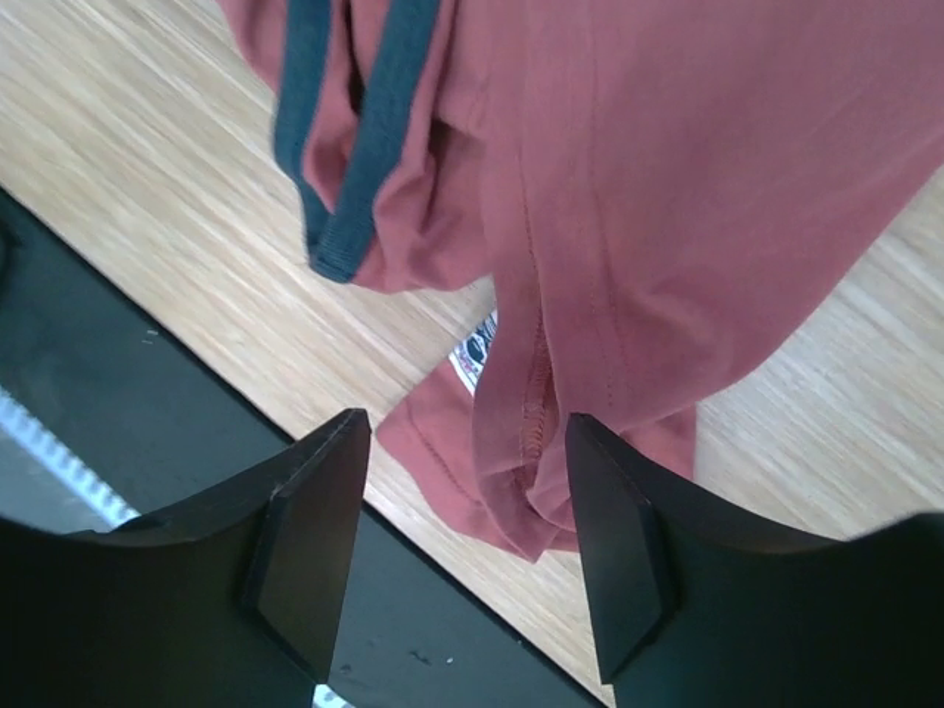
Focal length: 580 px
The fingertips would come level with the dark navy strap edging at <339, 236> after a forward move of 3.3 inches.
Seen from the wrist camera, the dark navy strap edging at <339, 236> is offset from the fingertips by 1.8 inches to the left.
